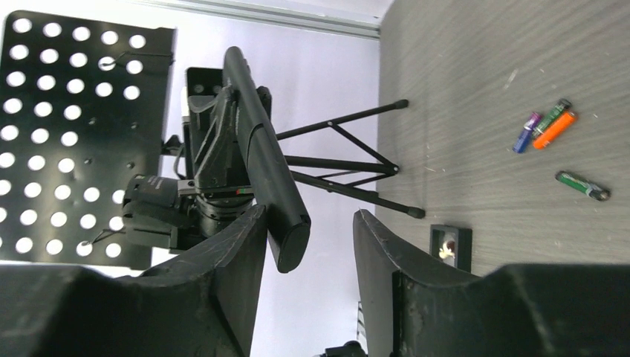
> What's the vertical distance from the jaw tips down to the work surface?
0.244 m
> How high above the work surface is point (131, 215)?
0.389 m
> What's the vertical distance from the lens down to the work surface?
0.267 m
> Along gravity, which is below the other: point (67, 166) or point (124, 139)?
point (124, 139)
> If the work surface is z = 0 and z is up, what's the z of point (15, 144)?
0.651 m
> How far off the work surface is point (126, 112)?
0.492 m
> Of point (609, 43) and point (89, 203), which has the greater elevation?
point (89, 203)
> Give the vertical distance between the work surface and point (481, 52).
0.000 m
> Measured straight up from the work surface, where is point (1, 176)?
0.666 m
